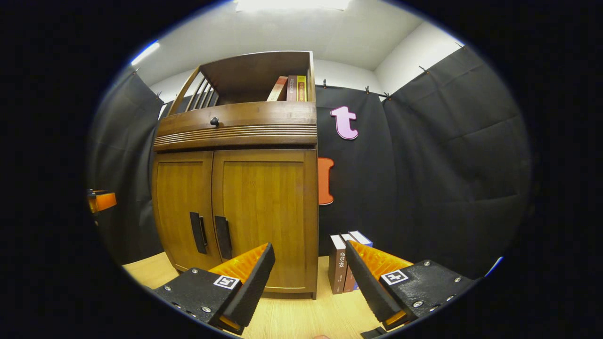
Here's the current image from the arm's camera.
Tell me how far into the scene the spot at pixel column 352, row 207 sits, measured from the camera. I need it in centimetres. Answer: 90.6 centimetres.
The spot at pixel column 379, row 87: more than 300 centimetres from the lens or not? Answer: No.
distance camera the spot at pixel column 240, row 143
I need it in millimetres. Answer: 359 millimetres.
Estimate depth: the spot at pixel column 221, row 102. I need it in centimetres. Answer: 81.3 centimetres.
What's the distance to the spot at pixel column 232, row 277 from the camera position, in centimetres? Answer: 7.0 centimetres.
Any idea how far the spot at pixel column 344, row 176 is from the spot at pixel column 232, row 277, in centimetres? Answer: 91.8 centimetres.
